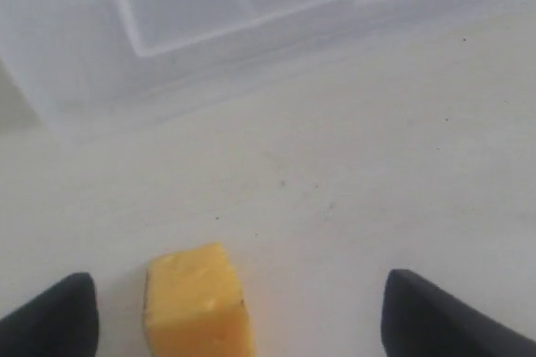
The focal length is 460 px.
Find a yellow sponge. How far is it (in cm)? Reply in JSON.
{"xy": [199, 332], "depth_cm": 15.2}
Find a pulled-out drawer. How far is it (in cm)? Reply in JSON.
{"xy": [207, 39], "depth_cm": 28.0}
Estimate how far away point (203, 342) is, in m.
0.15
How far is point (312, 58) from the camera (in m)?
0.30
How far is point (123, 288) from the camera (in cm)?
21.3
